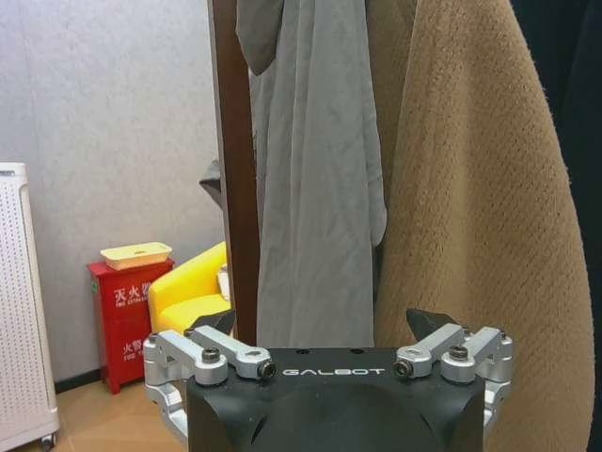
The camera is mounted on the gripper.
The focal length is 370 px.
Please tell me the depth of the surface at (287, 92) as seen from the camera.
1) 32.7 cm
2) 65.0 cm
1

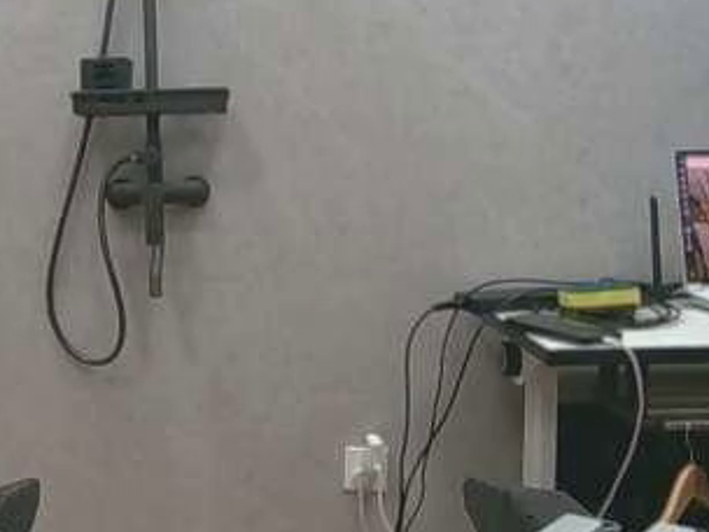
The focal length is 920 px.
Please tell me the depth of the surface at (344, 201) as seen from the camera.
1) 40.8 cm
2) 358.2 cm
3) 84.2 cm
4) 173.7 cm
4

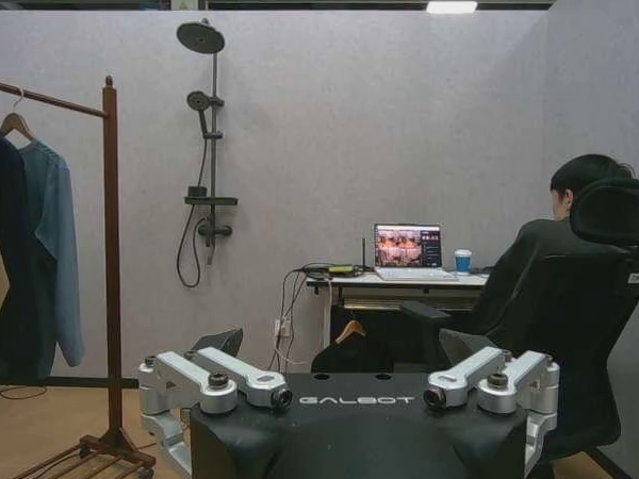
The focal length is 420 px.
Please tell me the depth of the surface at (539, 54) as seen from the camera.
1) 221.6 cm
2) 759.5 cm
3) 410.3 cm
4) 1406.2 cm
1

